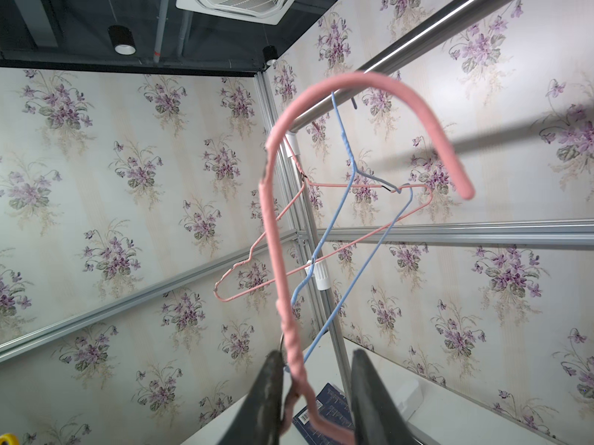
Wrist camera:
Quick one: depth of pixel column 170, row 430?
=> Depth: 74.9 cm.
Estimate the distance from the camera to pixel column 26, row 335.
=> Close to 59.3 cm.
How do pixel column 170, row 357 and pixel column 78, row 247 compare, which is closer to the camera?
=> Pixel column 78, row 247, I think.
